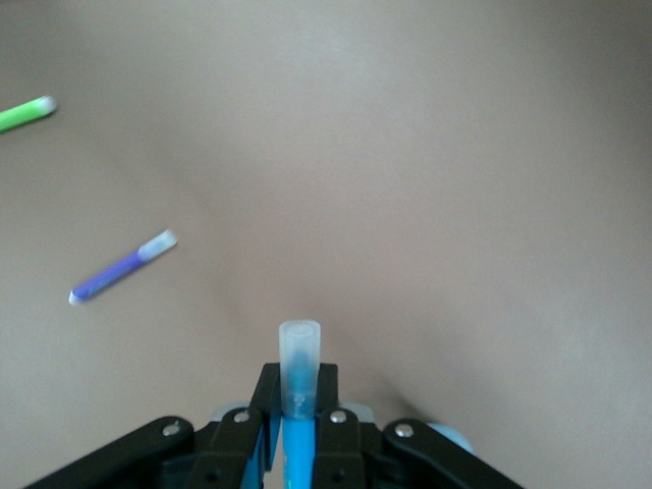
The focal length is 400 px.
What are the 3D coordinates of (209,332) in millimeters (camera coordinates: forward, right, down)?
(398, -120, 88)

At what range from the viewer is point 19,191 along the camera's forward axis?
1.369ft

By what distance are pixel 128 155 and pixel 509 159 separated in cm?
36.2

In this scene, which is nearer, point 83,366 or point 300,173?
point 300,173

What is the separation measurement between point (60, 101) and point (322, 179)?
28.5 cm

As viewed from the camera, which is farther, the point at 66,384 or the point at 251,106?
the point at 66,384

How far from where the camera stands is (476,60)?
33.6 centimetres

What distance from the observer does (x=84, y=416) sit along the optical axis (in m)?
0.432

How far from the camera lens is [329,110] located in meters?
0.359

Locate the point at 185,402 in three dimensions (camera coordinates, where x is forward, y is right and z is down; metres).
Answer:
(0.410, -0.149, 0.164)

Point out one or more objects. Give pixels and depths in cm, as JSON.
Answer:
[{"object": "blue marker", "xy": [300, 351], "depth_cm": 14.4}]

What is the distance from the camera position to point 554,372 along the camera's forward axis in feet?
1.147

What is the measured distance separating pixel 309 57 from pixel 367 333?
0.261 meters

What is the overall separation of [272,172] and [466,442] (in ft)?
1.020

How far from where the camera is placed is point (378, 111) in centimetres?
35.2

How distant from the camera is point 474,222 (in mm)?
348

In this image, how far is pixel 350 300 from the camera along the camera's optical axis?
1.221 ft

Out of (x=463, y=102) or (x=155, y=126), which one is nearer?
(x=463, y=102)
